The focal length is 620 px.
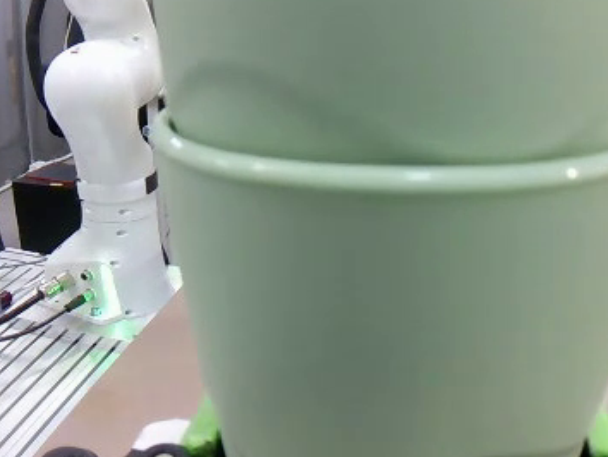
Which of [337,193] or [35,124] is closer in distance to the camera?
[337,193]

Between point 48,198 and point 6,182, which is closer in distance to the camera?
point 48,198

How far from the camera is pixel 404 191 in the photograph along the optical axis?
0.196 feet

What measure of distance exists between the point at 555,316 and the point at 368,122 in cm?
3.2

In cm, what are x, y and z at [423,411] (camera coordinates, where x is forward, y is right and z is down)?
(7.3, 1.4, 2.3)

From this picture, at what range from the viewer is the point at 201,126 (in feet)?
0.230

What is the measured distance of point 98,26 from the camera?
77.5cm

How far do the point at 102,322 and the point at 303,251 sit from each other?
2.824 ft

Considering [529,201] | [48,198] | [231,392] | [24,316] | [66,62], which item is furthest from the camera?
[48,198]

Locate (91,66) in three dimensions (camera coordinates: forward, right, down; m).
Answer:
(0.733, -0.272, -0.200)

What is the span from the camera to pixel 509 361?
69 mm

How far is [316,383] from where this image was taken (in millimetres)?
74

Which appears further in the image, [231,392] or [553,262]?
[231,392]

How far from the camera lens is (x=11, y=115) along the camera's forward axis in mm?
3911

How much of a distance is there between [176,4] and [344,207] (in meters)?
0.031

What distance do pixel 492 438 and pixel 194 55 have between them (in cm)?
6.1

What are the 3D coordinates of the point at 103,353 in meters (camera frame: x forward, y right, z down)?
(0.819, -0.279, 0.174)

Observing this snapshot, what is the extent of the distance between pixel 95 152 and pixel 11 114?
11.935ft

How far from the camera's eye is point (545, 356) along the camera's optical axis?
0.070 metres

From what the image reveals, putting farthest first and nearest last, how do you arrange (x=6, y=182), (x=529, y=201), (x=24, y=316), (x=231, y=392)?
1. (x=6, y=182)
2. (x=24, y=316)
3. (x=231, y=392)
4. (x=529, y=201)

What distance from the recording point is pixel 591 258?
66mm

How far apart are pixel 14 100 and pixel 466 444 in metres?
4.460

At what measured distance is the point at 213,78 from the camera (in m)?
0.066
